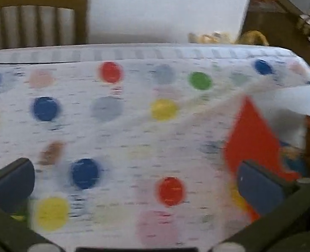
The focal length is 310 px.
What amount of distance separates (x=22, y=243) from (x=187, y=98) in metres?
0.436

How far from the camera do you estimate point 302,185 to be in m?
0.097

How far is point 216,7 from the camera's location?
1.247 metres

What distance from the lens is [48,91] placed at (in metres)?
0.460

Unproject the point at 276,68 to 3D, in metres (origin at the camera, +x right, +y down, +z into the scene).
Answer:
(0.236, -0.106, 0.569)

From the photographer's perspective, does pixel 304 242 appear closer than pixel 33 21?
Yes

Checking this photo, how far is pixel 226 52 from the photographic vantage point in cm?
58.8

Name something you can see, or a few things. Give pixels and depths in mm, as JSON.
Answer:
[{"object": "balloon-print tablecloth", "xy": [60, 105], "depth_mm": 445}, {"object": "box", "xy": [253, 138], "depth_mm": 343}]

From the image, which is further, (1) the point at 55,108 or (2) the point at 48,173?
(1) the point at 55,108

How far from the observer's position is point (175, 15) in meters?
1.234

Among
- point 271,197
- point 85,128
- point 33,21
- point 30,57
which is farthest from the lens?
point 33,21

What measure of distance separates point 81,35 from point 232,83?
443 mm

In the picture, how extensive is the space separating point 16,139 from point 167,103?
8.85 inches

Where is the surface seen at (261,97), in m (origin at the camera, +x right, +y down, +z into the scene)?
(0.127, -0.031, 0.360)

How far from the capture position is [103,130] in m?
0.423

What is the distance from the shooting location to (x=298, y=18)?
2374mm

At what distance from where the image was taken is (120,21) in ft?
3.910
